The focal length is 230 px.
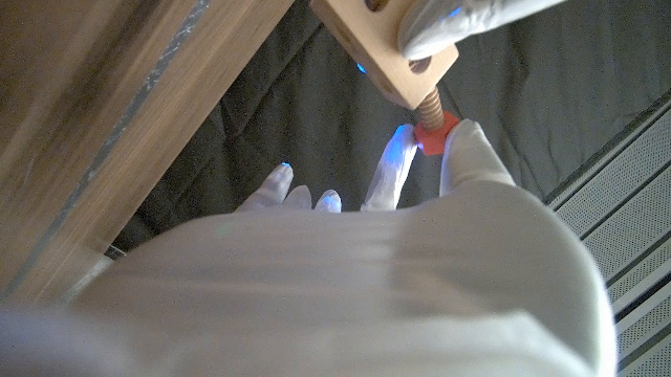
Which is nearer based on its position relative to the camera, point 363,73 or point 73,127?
point 73,127

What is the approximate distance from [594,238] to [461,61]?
1.326 meters

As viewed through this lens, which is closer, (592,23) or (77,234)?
(77,234)

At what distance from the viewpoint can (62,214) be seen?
22.2 cm

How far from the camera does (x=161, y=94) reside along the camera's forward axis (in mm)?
227

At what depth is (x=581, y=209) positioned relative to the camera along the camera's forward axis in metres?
1.247

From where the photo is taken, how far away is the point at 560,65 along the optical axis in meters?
0.537

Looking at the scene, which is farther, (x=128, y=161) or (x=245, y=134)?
(x=245, y=134)

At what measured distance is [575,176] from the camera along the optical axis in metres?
0.677

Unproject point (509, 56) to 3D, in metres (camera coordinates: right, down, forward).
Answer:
(0.368, -0.283, 0.508)

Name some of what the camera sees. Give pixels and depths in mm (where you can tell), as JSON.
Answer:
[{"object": "block", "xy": [387, 51], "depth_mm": 99}, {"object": "screw", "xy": [429, 124]}]

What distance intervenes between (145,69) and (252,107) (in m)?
0.280

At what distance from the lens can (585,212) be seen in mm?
1235

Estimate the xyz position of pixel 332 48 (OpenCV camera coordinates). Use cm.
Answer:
(-1.3, -25.6, 43.7)

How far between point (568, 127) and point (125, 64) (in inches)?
34.26

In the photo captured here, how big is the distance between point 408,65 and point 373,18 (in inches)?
0.90

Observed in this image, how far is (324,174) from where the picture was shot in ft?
1.721

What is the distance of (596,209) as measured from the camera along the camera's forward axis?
1.215m
